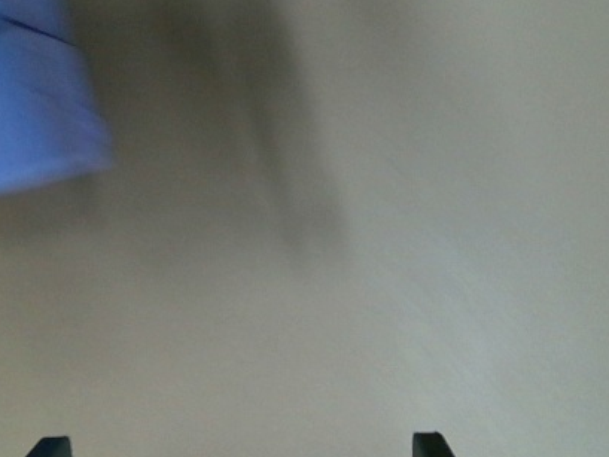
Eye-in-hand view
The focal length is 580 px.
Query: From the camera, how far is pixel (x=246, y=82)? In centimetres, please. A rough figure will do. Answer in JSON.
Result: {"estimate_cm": 29}
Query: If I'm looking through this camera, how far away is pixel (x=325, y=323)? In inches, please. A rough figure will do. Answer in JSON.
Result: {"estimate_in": 12}
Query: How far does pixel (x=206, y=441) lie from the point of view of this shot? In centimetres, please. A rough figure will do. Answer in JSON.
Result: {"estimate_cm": 32}
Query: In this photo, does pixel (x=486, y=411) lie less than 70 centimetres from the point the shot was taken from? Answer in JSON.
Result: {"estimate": true}
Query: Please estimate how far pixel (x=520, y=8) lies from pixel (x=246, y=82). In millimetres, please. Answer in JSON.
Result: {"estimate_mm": 138}
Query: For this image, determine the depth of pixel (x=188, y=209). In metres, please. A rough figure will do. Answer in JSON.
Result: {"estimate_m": 0.30}
